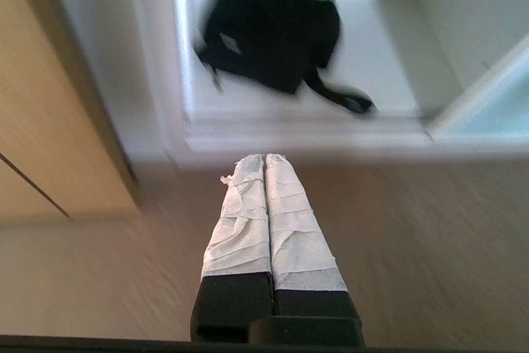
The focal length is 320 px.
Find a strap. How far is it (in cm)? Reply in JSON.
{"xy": [352, 101], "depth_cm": 83.1}
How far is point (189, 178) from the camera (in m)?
0.813
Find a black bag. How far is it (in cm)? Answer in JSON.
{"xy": [270, 37], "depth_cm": 85.9}
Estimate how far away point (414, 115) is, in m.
0.867
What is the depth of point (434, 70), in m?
0.934
